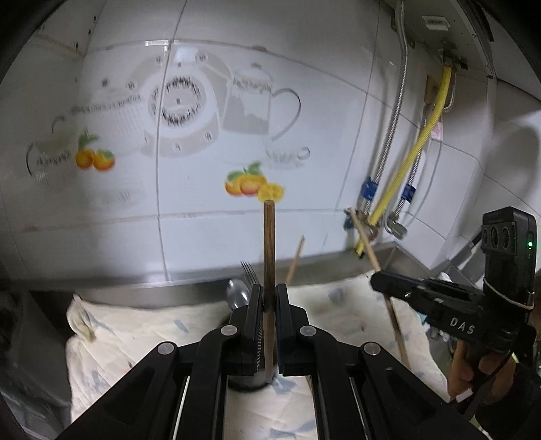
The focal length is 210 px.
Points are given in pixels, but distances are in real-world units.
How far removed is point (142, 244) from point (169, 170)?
0.421 feet

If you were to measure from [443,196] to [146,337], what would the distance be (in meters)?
0.803

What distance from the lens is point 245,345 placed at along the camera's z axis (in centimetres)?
7.7

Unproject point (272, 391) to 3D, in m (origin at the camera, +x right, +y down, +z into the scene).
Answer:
(0.002, 0.270, 0.286)

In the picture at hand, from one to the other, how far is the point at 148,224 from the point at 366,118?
0.423m

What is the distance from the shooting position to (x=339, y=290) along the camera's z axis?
1.609 ft

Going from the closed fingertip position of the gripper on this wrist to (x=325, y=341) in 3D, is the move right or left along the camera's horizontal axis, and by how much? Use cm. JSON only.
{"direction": "right", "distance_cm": 2.2}

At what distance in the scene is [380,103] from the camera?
31.3 cm

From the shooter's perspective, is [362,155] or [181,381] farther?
[362,155]

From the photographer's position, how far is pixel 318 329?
0.081m

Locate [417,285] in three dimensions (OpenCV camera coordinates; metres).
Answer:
(0.125, 0.043, 0.143)

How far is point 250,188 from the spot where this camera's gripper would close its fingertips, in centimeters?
21.6

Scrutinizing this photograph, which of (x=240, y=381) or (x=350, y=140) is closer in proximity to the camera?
(x=240, y=381)

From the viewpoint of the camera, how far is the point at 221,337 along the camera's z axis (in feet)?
0.249

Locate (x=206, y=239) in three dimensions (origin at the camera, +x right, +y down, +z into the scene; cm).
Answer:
(-10.7, 0.8, 33.3)

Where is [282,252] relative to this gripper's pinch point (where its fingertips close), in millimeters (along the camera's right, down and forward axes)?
(23, 1, 290)

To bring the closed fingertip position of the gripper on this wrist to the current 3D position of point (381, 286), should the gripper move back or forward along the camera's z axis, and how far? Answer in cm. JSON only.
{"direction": "forward", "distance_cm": 3.5}

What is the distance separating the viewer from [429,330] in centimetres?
43.7

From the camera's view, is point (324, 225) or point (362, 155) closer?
point (362, 155)

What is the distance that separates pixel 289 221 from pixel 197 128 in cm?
22.9

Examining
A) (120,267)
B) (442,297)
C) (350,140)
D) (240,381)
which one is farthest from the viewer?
(350,140)

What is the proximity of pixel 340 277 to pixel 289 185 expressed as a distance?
306 mm

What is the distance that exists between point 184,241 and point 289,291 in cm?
24.7

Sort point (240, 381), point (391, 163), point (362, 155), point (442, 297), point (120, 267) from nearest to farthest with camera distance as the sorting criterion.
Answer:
point (442, 297), point (240, 381), point (120, 267), point (362, 155), point (391, 163)

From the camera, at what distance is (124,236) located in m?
0.265

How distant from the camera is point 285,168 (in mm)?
321

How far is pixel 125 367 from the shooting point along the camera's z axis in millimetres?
246
